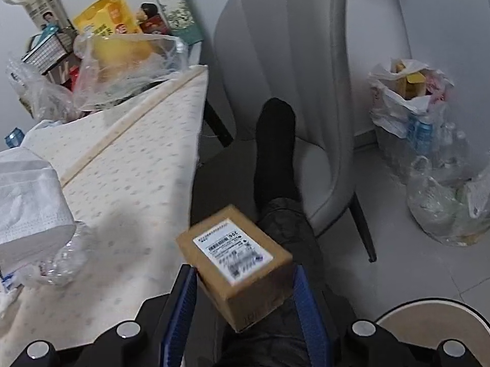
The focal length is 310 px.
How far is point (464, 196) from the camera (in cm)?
73.4
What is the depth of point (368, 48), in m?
1.039
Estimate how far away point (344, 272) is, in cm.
96.0
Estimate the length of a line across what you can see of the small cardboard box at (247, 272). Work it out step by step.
Actual size ~ 4.9 cm
Edges: (210, 216), (272, 310)
Size in pixels = sqrt((272 - 210)**2 + (310 - 216)**2) = 113 px
